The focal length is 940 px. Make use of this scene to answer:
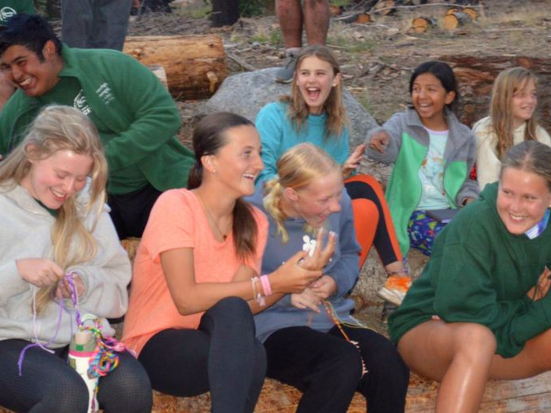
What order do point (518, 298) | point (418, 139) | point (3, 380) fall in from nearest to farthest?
point (3, 380) < point (518, 298) < point (418, 139)

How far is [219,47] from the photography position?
726 centimetres

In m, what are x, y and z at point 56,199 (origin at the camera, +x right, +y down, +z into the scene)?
(-0.82, -0.03, 3.48)

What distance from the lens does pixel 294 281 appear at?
3.60 m

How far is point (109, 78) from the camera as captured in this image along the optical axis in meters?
4.73

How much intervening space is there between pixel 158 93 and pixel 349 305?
1.56m

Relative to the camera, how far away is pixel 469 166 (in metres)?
5.30

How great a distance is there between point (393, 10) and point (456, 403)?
9805 mm

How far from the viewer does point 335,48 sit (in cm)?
971

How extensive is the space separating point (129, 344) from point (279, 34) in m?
6.88

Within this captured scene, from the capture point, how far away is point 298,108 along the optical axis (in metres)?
4.99

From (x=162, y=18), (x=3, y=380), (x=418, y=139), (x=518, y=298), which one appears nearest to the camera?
(x=3, y=380)

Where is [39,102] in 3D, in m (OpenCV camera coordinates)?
(-1.19, -0.53, 4.70)

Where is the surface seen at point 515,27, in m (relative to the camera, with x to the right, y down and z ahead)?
(2.94, -2.19, 11.53)

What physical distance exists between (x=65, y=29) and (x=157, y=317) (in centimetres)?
319

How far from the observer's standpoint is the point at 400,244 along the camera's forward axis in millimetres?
5015

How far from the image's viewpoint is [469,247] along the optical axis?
12.2 ft

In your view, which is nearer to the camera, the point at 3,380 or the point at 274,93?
the point at 3,380

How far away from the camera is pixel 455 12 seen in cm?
1200

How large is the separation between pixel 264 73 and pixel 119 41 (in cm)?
115

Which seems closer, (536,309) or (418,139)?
(536,309)

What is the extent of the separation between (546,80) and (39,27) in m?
4.39

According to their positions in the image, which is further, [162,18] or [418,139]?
[162,18]
